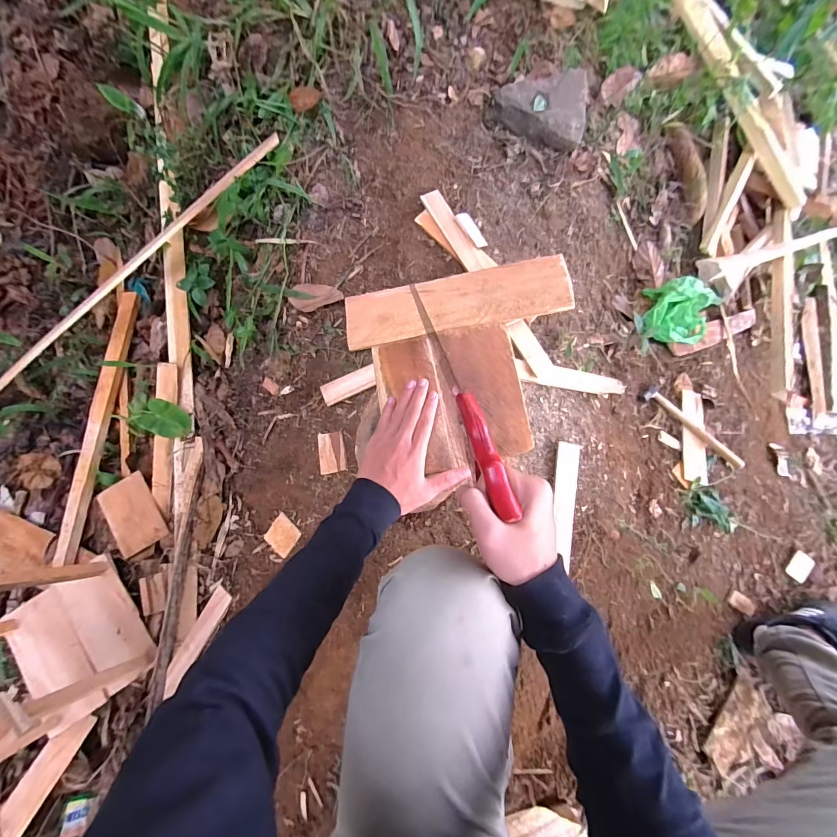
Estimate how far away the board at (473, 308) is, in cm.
71.6
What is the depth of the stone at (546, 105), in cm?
75.1
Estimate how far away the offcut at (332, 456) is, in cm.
69.9
